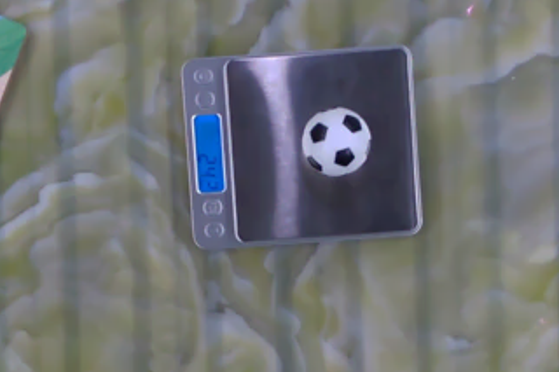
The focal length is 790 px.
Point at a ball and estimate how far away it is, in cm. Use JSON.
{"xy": [338, 133], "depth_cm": 40.4}
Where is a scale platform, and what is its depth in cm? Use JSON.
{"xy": [299, 119], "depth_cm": 44.2}
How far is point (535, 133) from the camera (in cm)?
45.7
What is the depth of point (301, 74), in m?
0.441
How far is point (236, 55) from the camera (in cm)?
45.4
